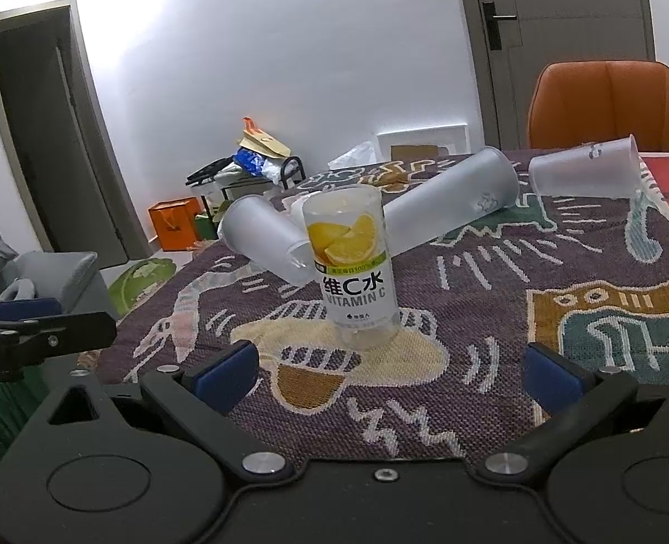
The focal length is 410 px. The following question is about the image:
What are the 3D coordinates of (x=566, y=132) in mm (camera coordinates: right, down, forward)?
(517, -313, 786)

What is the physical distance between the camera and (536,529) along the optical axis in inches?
1.61

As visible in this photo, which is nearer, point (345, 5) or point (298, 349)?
point (298, 349)

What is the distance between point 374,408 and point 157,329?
0.957 feet

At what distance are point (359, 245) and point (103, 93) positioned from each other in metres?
2.890

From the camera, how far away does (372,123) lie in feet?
6.365

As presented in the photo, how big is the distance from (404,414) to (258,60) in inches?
83.87

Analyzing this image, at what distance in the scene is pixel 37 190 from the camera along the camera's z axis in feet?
8.935

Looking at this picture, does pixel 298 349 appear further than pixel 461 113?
No

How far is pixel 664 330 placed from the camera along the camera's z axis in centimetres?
24.5

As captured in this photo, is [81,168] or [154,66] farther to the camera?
[81,168]

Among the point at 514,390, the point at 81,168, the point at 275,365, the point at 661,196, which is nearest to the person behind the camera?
the point at 514,390

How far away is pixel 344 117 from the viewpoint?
1.978 meters

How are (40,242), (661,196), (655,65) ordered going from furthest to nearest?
(40,242)
(655,65)
(661,196)

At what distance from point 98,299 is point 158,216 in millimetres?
1264

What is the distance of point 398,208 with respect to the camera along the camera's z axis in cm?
45.7

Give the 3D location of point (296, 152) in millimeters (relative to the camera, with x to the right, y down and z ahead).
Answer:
(-218, -644, 2185)

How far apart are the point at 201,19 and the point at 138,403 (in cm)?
245.7

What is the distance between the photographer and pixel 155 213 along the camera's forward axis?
2.676m

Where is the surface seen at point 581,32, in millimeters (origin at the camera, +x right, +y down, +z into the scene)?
(1039, -1031, 1324)

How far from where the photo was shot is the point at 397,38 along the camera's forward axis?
1.667 meters

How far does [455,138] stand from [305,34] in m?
0.909

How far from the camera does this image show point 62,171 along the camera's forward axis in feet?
8.528
